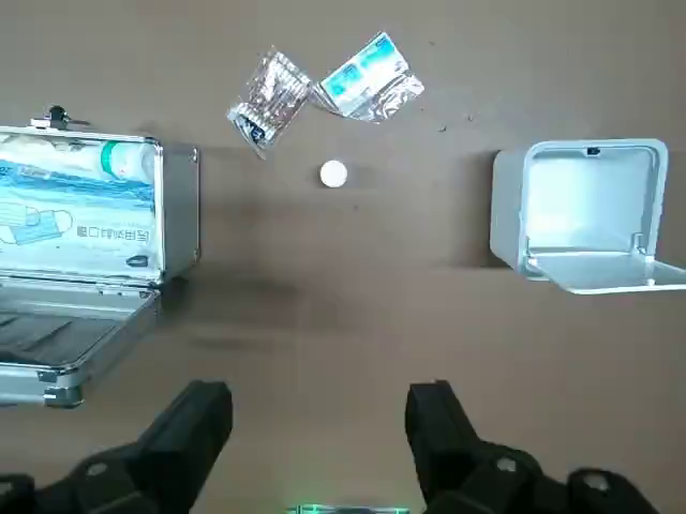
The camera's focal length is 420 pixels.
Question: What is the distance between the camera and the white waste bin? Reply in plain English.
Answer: From where the picture was taken, the white waste bin is about 21.4 inches away.

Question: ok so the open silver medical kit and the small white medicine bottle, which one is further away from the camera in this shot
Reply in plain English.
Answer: Given the open silver medical kit and the small white medicine bottle, the farther one from the lens is the small white medicine bottle.

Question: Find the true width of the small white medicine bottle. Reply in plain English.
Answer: The real-world width of the small white medicine bottle is close to 1.4 inches.

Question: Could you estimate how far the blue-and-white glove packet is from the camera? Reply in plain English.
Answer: Relative to the camera, the blue-and-white glove packet sits at a depth of 20.3 inches.

